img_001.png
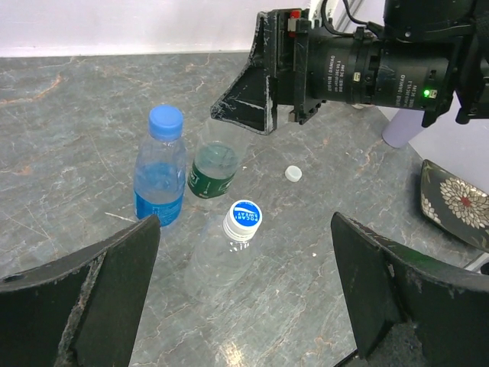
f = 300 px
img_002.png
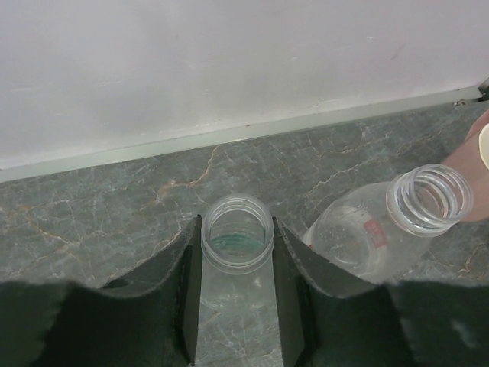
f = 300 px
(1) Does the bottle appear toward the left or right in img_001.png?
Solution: left
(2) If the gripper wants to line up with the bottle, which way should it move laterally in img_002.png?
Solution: right
